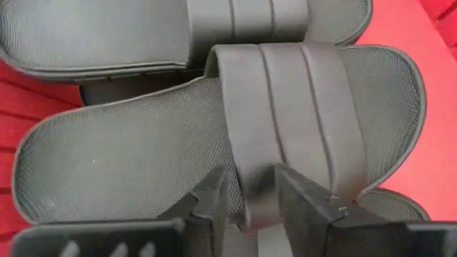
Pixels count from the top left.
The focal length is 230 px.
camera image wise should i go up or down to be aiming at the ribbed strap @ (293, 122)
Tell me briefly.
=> Up, toward the ribbed strap @ (293, 122).
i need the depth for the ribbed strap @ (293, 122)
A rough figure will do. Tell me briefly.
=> The ribbed strap @ (293, 122) sits about 5in away.
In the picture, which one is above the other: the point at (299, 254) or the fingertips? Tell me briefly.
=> The fingertips appear above the point at (299, 254) in the picture.
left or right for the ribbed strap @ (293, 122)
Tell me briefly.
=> From what I can see, right.
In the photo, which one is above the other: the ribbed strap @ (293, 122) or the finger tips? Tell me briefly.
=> The ribbed strap @ (293, 122) appears above the finger tips in the photo.
